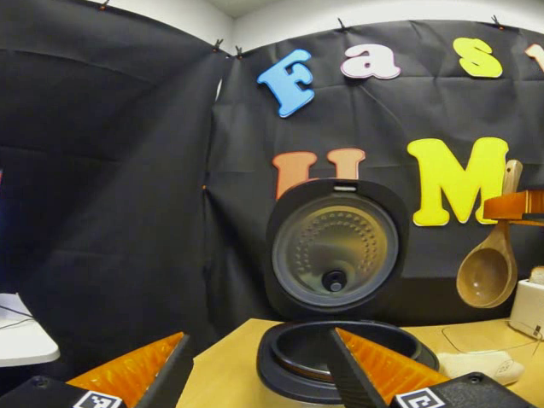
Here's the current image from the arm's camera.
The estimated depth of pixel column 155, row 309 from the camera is 762 mm.
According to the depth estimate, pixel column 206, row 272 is 923 mm from the camera.
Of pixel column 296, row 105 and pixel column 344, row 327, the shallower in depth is pixel column 344, row 327.
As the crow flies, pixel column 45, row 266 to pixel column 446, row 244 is 1117 mm.
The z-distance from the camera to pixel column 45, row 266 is 542 mm.
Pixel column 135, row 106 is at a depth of 783 mm.
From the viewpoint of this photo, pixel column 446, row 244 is 621 mm away.
